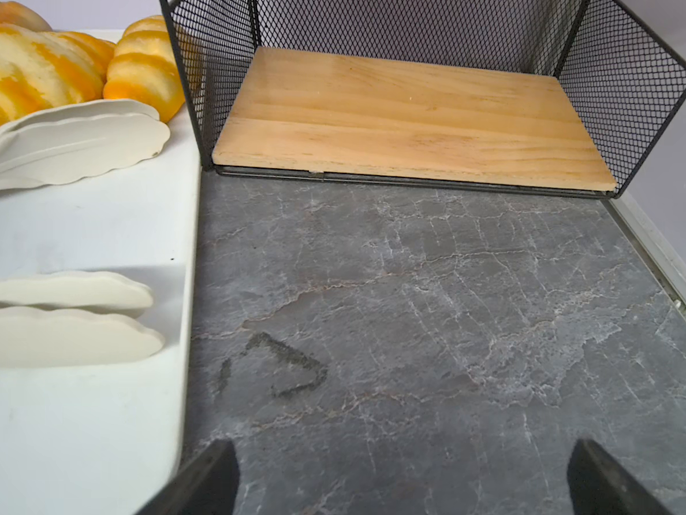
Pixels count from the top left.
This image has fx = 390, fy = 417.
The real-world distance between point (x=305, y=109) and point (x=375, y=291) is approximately 6.1 inches.
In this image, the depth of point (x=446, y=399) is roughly 7.1 inches.
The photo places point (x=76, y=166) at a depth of 10.2 inches.
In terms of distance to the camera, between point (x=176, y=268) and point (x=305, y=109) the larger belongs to point (x=305, y=109).
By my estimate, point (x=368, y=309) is 8.2 inches from the camera.
